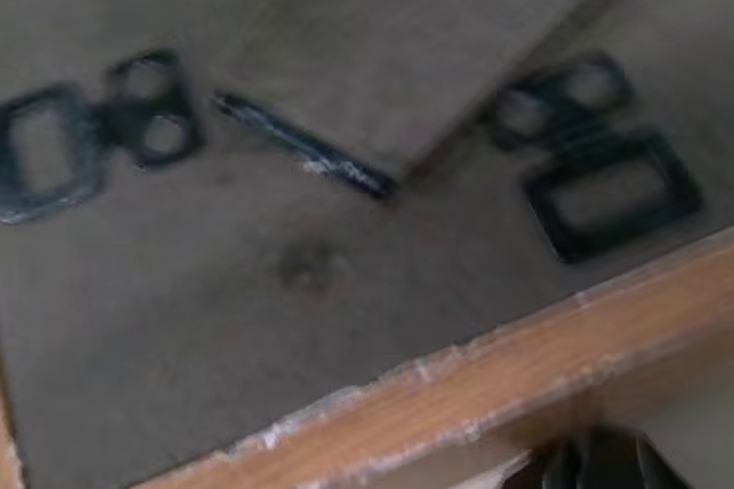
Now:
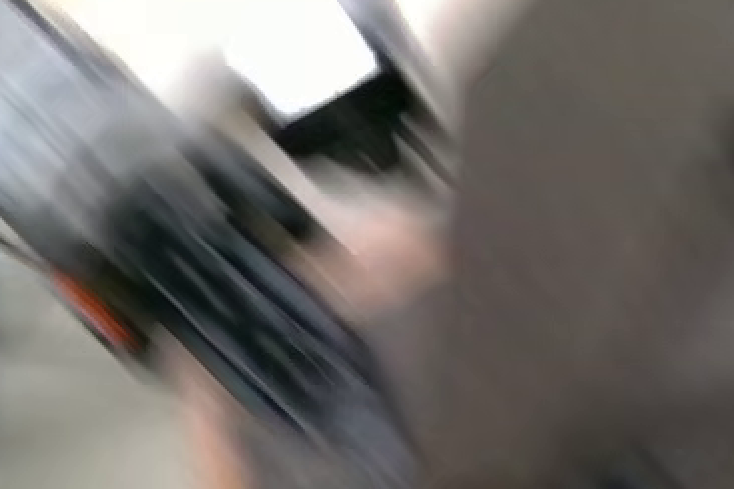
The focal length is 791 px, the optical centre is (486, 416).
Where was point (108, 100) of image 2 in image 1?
out of view
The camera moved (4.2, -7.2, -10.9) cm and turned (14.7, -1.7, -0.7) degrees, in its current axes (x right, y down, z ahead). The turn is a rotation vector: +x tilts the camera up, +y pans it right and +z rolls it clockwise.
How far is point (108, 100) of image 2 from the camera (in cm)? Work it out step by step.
Same point in image 1: out of view, so can't triangulate
Depth ≈ 19.7 cm
